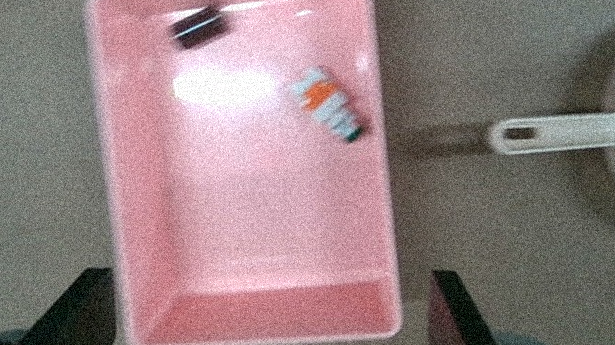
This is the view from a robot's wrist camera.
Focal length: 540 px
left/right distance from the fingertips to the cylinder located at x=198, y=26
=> Something like 9.8 centimetres to the left.
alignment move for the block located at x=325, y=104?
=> 2.9 centimetres to the right and 2.5 centimetres up, roughly.
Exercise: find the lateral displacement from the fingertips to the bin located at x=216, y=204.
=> Looks like 8.5 centimetres to the left.
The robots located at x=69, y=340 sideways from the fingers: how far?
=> Around 4.4 centimetres to the left.
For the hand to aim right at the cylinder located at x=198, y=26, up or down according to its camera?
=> Should be up.
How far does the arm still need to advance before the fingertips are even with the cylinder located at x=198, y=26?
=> About 38.5 centimetres.
